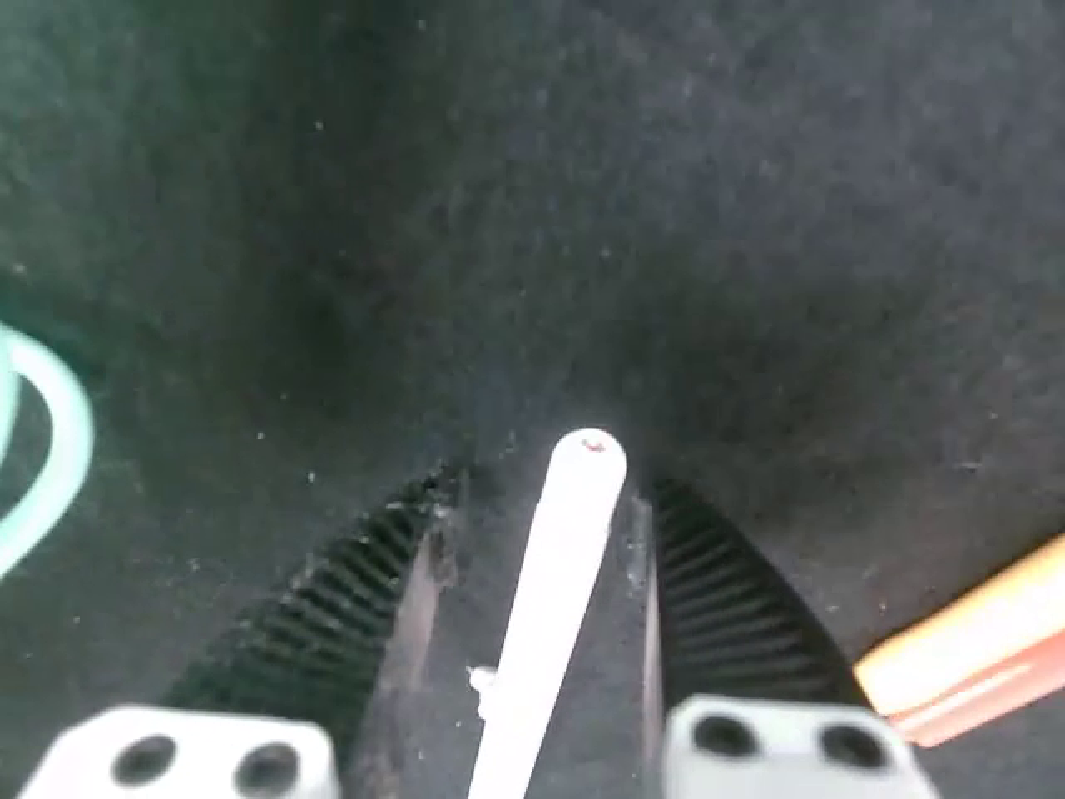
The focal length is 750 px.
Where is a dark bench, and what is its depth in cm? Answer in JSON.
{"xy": [668, 200], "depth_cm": 9.6}
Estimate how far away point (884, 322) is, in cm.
10.3
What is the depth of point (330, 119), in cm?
9.4
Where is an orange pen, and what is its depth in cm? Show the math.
Pixel: (974, 650)
Opposite edges: (957, 600), (1020, 706)
Size in the image = √((1020 - 957)² + (706 - 600)²) = 123 px
Real size ≈ 2.3 cm
Distance from the camera = focal length · real size / size in the image = 750 · 2.3 / 123 = 14.0 cm
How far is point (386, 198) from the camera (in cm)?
9.9
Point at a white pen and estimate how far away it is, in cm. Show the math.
Pixel: (558, 575)
Opposite edges: (511, 606), (579, 628)
Size in the image = √((579 - 511)² + (628 - 606)²) = 71 px
Real size ≈ 1.4 cm
Distance from the camera = focal length · real size / size in the image = 750 · 1.4 / 71 = 14.8 cm
